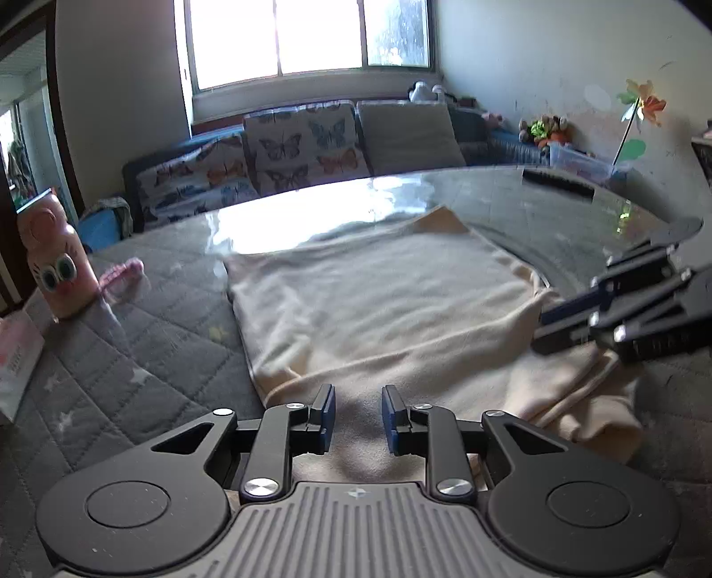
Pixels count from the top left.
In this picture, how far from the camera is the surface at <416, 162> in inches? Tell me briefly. That's 68.2 in.
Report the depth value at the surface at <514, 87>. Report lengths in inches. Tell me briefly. About 66.9 in from the camera.
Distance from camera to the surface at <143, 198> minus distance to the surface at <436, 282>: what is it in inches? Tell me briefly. Just about 41.6 in.
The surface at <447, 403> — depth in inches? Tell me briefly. Looks like 7.1 in.
